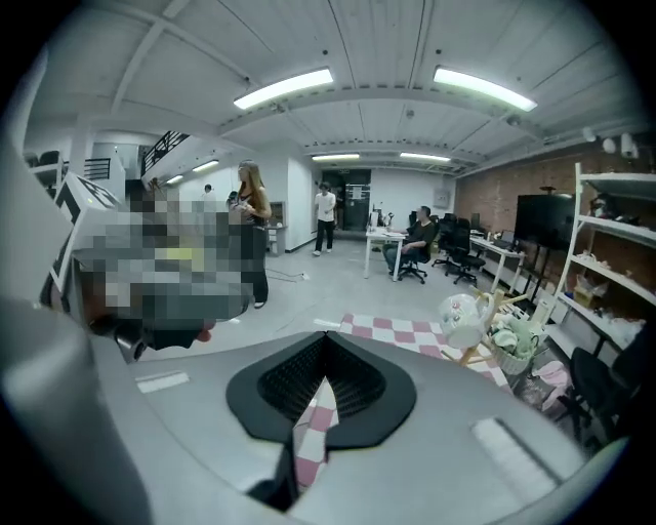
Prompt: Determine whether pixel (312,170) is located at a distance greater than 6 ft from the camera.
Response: Yes.

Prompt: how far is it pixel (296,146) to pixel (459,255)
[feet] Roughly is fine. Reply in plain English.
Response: Somewhere around 15 ft.

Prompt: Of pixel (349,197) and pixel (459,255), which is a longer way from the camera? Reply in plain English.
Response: I'd go with pixel (349,197).

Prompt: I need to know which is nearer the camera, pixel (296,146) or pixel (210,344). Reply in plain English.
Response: I'd say pixel (210,344).

